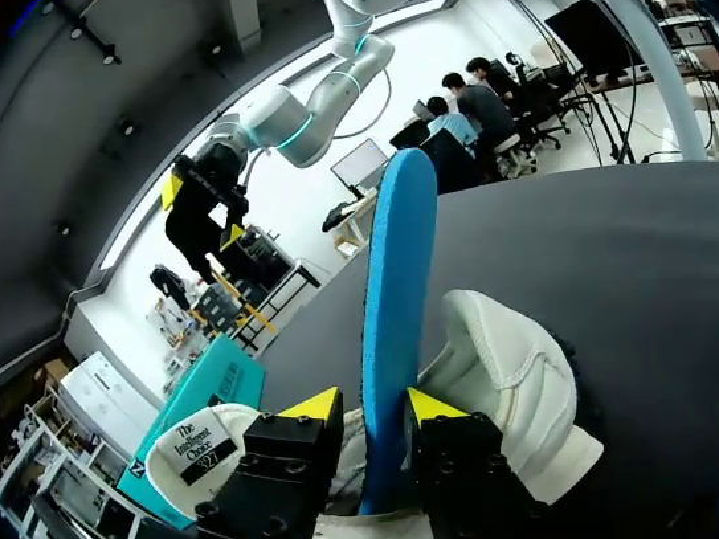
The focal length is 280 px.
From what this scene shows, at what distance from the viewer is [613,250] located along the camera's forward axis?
174mm

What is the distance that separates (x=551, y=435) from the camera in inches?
3.05

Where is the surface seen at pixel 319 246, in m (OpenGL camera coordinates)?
(-0.456, 0.259, -3.189)

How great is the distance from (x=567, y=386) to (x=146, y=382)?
12.182 feet

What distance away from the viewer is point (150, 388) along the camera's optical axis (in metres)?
2.403

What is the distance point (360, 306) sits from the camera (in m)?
0.539

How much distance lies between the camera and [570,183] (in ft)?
0.995

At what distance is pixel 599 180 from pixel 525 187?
0.155 m

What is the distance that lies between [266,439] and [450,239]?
458 millimetres

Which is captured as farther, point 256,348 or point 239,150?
point 256,348

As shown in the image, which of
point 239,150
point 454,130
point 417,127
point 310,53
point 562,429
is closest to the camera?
point 562,429

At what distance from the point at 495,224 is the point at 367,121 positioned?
10.689 ft

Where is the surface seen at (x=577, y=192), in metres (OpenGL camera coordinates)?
(0.284, 0.106, -0.275)

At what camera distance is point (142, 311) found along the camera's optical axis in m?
2.810

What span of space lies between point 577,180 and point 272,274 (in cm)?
269.0

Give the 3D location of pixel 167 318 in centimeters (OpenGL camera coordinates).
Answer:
(-243.7, -58.0, -289.6)

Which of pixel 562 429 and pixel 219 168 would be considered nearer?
pixel 562 429

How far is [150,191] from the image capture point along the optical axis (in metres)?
2.338

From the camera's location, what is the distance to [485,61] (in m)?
2.168

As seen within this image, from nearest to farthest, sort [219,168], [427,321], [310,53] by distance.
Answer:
1. [427,321]
2. [219,168]
3. [310,53]

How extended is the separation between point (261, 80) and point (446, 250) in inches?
126.51

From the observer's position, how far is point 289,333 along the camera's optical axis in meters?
0.784

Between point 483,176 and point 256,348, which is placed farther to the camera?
point 256,348
